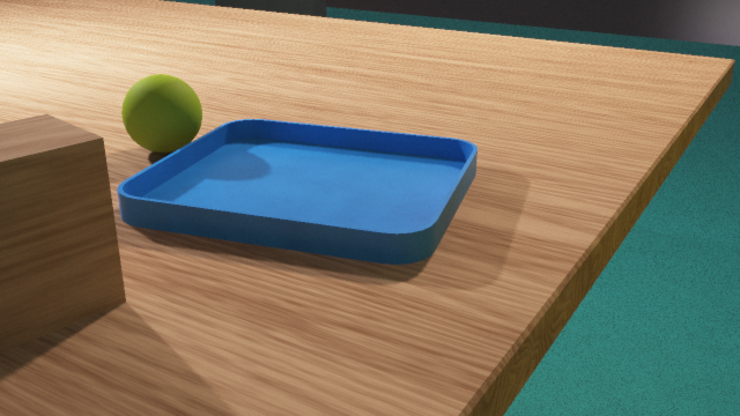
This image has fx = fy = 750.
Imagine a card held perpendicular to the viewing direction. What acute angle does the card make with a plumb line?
23°.

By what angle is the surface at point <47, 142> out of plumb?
90°.

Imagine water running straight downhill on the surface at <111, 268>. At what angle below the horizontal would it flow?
90°.

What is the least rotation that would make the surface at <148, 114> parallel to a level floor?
76°.

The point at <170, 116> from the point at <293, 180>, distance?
97 mm.

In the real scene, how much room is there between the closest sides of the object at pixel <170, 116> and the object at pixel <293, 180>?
9 mm.

